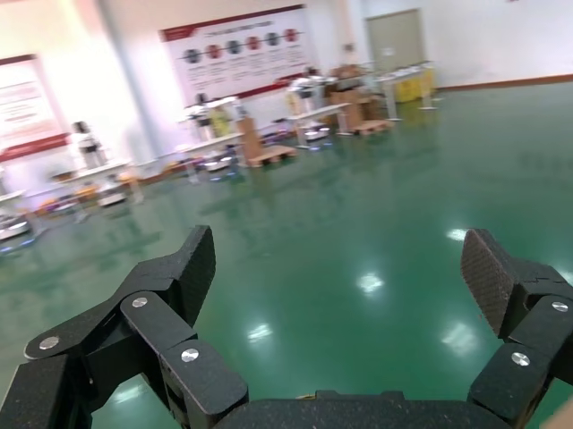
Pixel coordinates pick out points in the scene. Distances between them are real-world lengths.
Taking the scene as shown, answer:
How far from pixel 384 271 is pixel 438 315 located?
1.803ft

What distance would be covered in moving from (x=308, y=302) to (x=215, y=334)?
0.63 meters

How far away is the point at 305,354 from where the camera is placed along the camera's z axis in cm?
214.2

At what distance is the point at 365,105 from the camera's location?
260.48 inches

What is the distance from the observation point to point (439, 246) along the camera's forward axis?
2678 mm

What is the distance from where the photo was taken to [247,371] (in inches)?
84.36

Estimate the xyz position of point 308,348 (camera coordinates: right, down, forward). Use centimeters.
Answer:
(12.6, 75.5, 218.2)

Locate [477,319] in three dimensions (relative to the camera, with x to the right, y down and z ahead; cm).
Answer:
(104.0, 57.3, 202.9)

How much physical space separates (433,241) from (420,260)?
241 mm

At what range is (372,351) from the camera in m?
2.03

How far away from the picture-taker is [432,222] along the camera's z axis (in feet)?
9.68

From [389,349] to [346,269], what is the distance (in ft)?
2.68

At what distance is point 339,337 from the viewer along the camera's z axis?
2.19 metres

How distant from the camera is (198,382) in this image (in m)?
0.08

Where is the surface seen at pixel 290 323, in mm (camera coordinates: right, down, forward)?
(29, 670, 2397)

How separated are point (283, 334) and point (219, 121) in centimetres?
515.8

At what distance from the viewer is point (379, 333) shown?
6.980 feet
